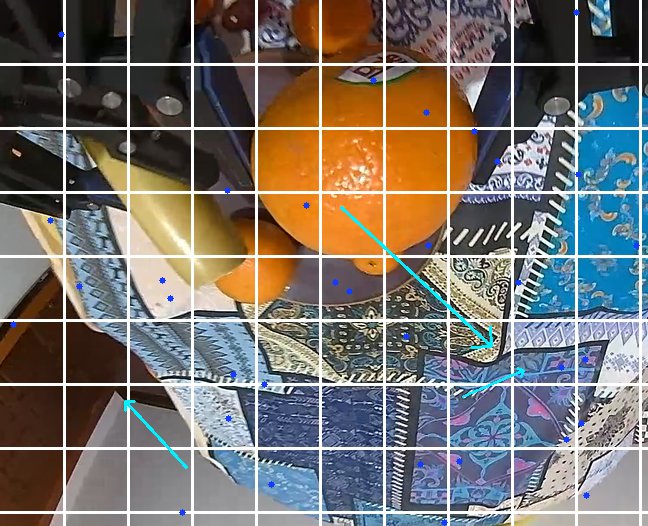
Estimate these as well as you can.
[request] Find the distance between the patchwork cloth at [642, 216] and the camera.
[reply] 179 millimeters.
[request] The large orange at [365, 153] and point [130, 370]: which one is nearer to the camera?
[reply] The large orange at [365, 153].
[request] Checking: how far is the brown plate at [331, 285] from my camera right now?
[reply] 278 millimeters.
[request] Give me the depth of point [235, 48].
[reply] 181 millimeters.
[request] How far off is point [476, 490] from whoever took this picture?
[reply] 391 millimeters.
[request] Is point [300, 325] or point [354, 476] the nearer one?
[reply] Point [300, 325].
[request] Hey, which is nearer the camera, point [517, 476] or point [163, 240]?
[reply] Point [163, 240].
